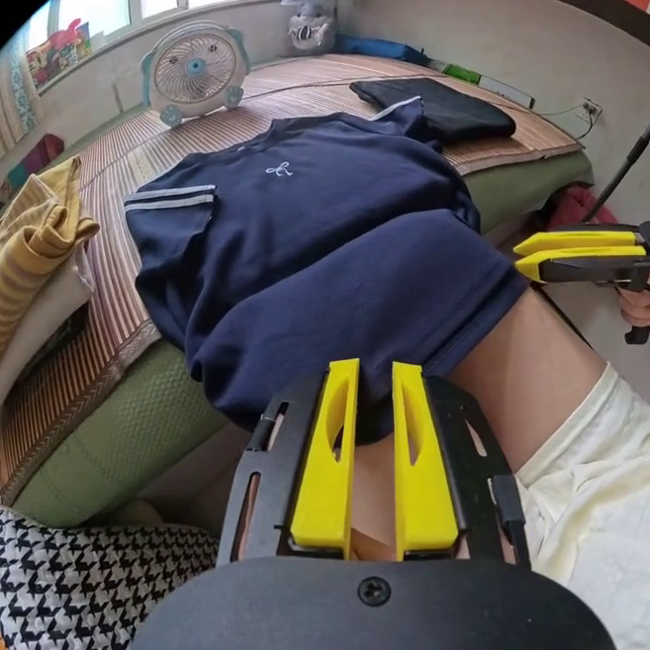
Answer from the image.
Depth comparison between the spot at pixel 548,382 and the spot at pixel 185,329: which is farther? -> Of the spot at pixel 548,382 and the spot at pixel 185,329, the more remote from the camera is the spot at pixel 185,329.
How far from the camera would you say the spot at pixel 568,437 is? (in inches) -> The depth at the spot at pixel 568,437 is 6.3 in.
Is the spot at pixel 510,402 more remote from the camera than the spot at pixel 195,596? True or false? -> True
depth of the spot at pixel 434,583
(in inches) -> In camera coordinates, the spot at pixel 434,583 has a depth of 1.4 in.
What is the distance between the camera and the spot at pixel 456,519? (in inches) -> The depth of the spot at pixel 456,519 is 2.1 in.
